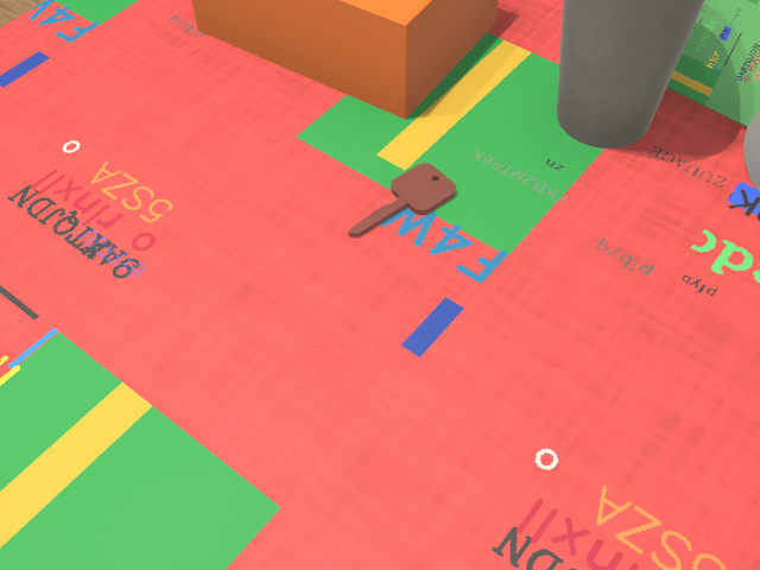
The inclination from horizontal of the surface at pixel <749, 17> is 64 deg.
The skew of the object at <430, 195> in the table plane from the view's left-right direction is 39 deg.
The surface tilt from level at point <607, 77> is 85 deg.
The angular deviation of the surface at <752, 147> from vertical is 0 deg.
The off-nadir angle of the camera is 37 deg.
